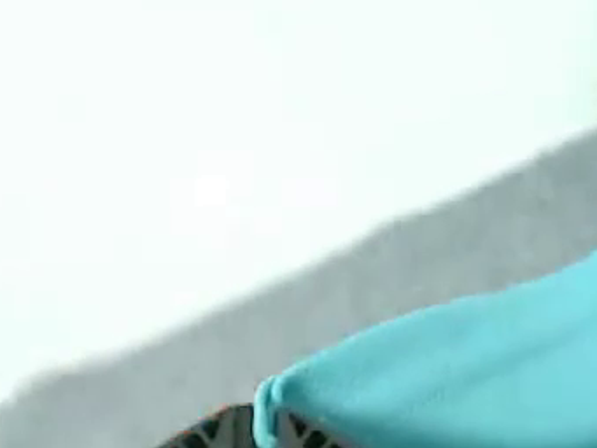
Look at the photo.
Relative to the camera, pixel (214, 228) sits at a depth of 578 mm.
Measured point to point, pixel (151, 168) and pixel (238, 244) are 87 mm apart.
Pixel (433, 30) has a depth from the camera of 482 mm.
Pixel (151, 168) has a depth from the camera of 547 mm.
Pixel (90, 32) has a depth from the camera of 485 mm.
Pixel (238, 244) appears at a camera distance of 588 mm.
